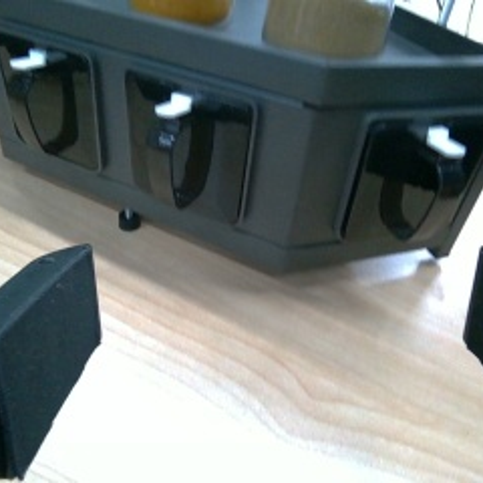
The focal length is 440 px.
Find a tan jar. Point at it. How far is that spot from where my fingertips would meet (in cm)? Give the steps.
Where the fingertips would meet: pixel (277, 266), depth ≈ 11.2 cm
Tan jar: pixel (327, 27), depth ≈ 20.8 cm
Ahead = object depth − fingertip depth = 20.8 − 11.2 = 9.6 cm
Right of the fingertips ≈ 3.2 cm
Down from the fingertips ≈ -10.9 cm
Straight-line distance = √(ahead² + right² + down²) = √(9.6² + 3.2² + (-10.9)²) = 14.9 cm
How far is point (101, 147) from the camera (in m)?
0.291
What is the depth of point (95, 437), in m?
0.215
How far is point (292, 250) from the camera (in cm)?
26.8
